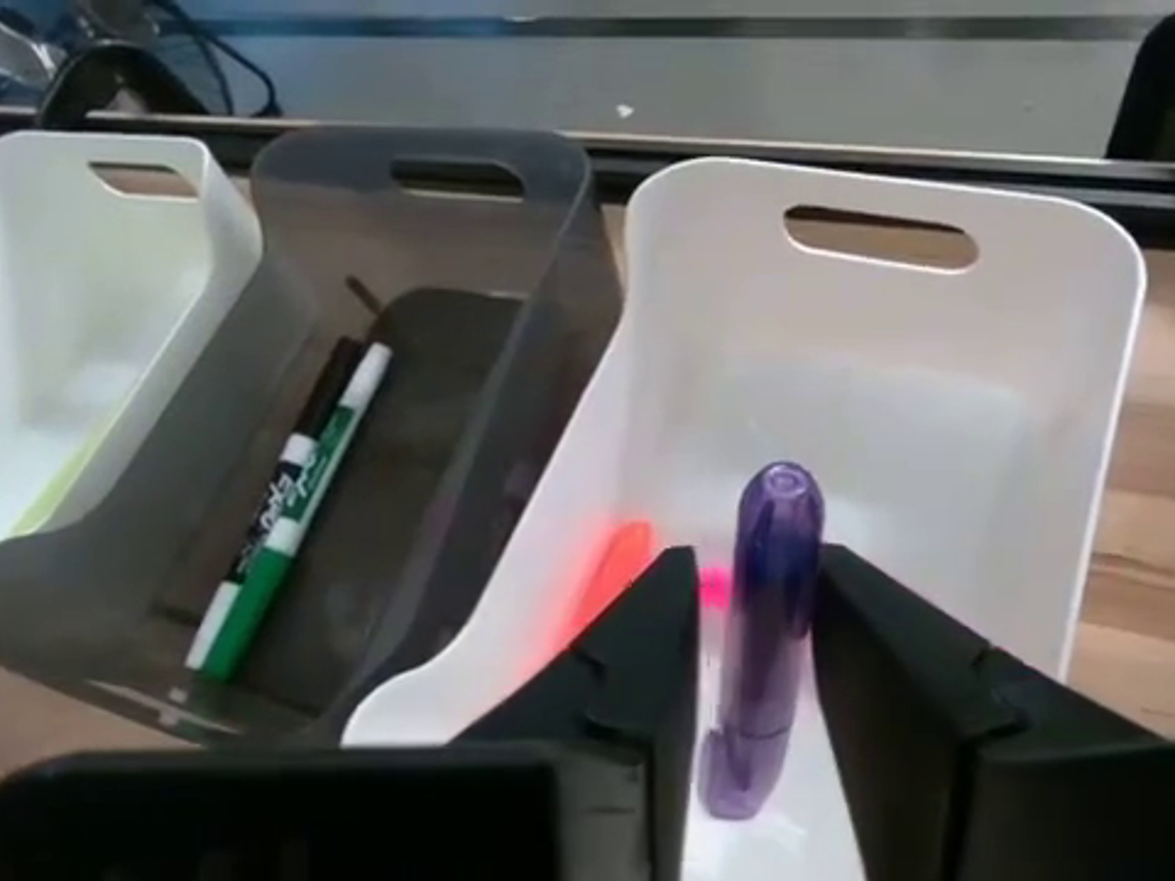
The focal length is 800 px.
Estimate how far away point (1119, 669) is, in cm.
21.7
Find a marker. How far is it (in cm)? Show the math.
Location: (282, 546)
Edge pixels: (214, 676), (381, 343)
Size in the image = √((381 - 214)² + (676 - 343)²) = 373 px
Real size ≈ 13.6 cm
Depth = focal length × real size / size in the image = 800 × 13.6 / 373 = 29.2 cm
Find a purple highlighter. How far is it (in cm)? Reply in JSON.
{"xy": [745, 745], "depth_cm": 11.9}
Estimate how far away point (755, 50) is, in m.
1.82
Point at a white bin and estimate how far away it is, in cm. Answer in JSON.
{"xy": [64, 280], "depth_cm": 36.7}
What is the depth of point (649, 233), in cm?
24.0
